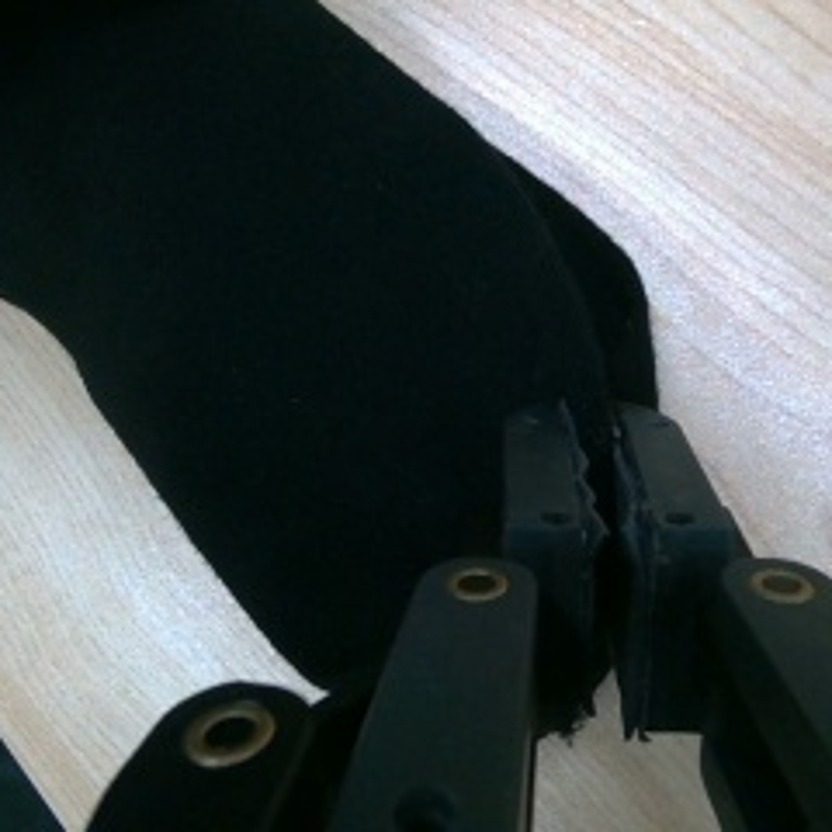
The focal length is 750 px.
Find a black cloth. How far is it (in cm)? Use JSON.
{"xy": [317, 286], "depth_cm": 12.1}
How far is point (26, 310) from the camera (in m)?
0.15
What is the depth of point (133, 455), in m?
0.14
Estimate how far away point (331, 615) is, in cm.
11.5
